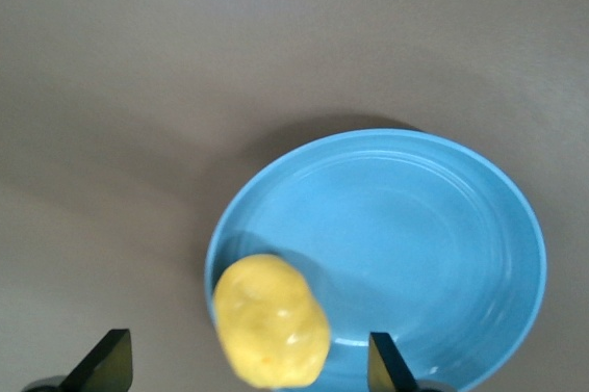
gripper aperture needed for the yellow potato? Roughly 0.060 m.
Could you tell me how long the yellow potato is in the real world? Roughly 0.085 m.
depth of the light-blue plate Roughly 0.248 m.
